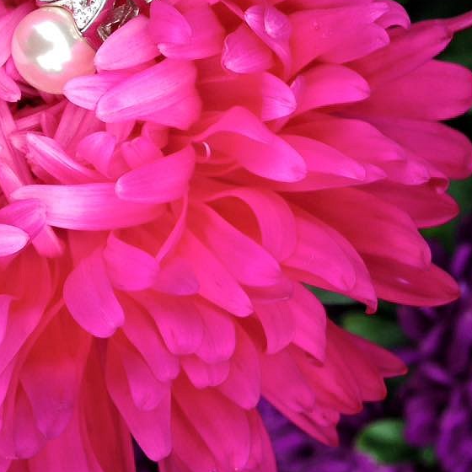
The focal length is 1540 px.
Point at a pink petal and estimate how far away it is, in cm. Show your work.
Location: (88, 206)
Opposite edges: (13, 195), (161, 213)
Size in pixels = sqrt((161 - 13)^2 + (213 - 195)^2) = 149 px
True size ≈ 1.7 cm
Depth = focal length * true size / size in pixels = 1540 * 1.7 / 149 = 17.6 cm
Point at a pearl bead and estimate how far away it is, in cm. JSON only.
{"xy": [50, 50], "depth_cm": 17.4}
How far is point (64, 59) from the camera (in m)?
0.175
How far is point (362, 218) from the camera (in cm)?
18.6
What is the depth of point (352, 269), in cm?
17.6
